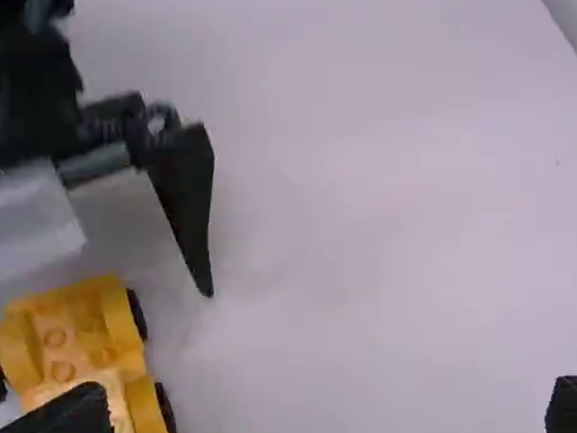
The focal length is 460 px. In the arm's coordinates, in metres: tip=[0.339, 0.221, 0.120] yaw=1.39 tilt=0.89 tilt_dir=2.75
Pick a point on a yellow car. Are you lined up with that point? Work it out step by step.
Yellow car: pixel (63, 338)
Where the gripper would land if it went straight down: (258, 426)
Gap right in the image ~ -0.092 m
Gap up in the image ~ 0.036 m
Image right, in the arm's axes = (cos(yaw), sin(yaw)) = (cos(1.39), sin(1.39)) = (0.180, 0.984)
Image up, in the arm's axes = (-sin(yaw), cos(yaw)) = (-0.984, 0.180)
Move = gap right * image right + gap up * image up = -0.092 * (0.180, 0.984) + 0.036 * (-0.984, 0.180) = (-0.052, -0.084) m
Target = tip + move = (0.339, 0.221) + (-0.052, -0.084) = (0.287, 0.137) m
Distance to move = sqrt((-0.052)**2 + (-0.084)**2) = 0.099 m
Lined up (within 0.02 m)? 0.099 >= 0.02, so no
